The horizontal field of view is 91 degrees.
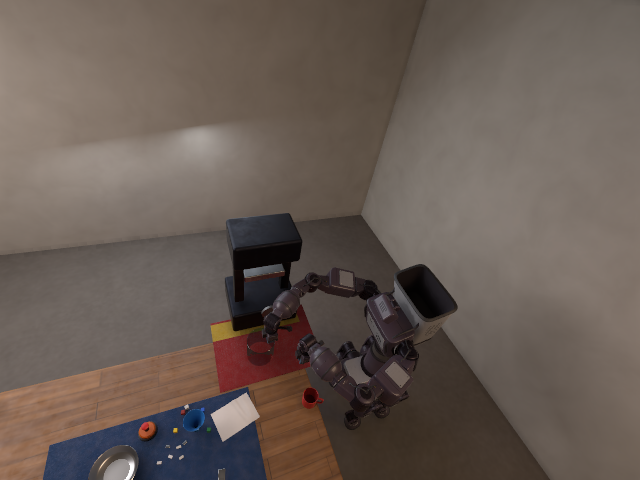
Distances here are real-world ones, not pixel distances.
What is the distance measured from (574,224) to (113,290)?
151.90 inches

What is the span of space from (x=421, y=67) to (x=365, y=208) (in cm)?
190.4

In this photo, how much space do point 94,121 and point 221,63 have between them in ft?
3.90

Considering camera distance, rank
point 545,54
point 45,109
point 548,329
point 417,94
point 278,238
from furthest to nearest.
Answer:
point 417,94 → point 45,109 → point 548,329 → point 545,54 → point 278,238

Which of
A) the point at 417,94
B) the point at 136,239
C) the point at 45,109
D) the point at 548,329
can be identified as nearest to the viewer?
the point at 548,329

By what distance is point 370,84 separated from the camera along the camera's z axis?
10.902ft

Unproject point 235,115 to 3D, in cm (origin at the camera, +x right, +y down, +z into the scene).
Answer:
(-82.2, -121.1, 304.5)

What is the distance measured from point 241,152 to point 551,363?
329.3cm

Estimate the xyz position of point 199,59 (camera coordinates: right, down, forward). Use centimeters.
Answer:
(-101.4, -151.9, 263.4)

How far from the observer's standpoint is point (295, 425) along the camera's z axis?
1.76 metres

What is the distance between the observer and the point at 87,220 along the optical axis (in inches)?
127.03

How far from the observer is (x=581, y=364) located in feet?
6.93

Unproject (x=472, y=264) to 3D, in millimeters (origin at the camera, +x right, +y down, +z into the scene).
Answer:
(1391, 223, 2854)

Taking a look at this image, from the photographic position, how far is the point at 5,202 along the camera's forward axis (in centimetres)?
284.2

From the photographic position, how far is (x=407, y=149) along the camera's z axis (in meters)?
3.48

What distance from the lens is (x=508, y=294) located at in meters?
2.56

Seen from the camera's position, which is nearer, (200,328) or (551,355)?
(551,355)

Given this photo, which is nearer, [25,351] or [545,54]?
[545,54]

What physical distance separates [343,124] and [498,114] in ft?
5.26

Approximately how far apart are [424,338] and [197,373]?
4.505ft

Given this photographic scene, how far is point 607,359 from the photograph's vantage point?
1.97m

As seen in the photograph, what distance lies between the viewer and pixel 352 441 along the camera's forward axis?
2407 millimetres
